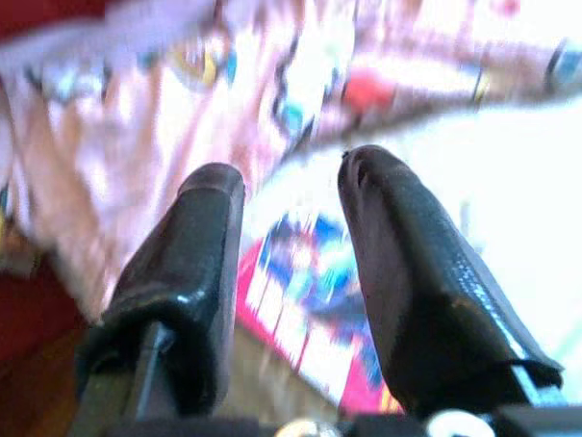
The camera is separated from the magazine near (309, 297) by 36 centimeters.
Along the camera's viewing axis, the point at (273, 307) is 36 centimeters out.
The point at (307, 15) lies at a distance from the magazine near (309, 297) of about 33 centimeters.
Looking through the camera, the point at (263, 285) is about 37 centimeters away.
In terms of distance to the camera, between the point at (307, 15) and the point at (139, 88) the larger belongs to the point at (307, 15).
